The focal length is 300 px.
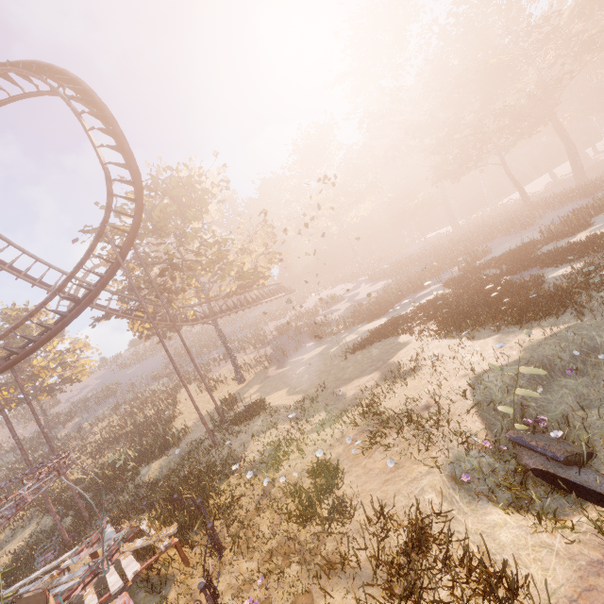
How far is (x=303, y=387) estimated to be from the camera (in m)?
17.1

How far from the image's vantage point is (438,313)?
52.1ft

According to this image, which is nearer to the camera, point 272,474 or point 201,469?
point 272,474

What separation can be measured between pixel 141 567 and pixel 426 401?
850cm

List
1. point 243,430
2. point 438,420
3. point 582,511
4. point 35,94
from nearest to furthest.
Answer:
1. point 582,511
2. point 438,420
3. point 243,430
4. point 35,94

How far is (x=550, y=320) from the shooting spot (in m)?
8.27

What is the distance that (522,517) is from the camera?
503cm

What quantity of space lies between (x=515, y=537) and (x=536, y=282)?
36.1 ft

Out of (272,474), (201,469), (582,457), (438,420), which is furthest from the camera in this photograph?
(201,469)

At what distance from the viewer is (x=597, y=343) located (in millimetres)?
7078

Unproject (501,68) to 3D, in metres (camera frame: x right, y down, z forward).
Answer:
(24.12, -28.23, 36.50)

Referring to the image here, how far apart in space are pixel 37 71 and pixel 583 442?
25.4 meters

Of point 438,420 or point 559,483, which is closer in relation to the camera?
point 559,483

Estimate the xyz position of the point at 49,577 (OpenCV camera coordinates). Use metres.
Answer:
(-7.93, 8.65, 9.49)

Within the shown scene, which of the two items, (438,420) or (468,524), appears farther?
(438,420)

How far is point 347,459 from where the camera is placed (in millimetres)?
9156

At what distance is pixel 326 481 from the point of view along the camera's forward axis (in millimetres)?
8180

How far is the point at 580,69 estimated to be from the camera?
4041 centimetres

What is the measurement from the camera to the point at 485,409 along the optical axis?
23.8ft

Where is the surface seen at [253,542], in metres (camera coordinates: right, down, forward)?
(-1.17, 5.78, 7.27)

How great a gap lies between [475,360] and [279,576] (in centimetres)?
746

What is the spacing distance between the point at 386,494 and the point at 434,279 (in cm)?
2860

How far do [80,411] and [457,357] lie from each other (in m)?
49.9
